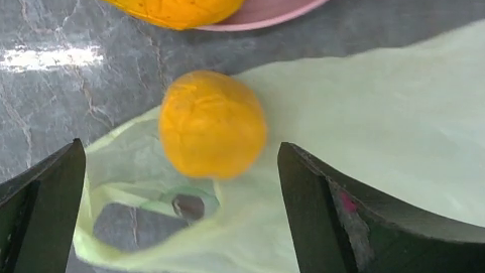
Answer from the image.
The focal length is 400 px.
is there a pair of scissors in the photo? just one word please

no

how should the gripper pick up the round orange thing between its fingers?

close the fingers gently around its sides so it doesn't get squashed or slip out.

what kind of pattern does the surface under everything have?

it's dark grey with thin, lighter marble-like veins running through it.

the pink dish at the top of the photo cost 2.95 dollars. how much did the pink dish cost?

the pink dish cost 2.95 dollars.

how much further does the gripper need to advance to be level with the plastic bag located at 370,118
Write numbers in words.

Seventy-nine millimetres

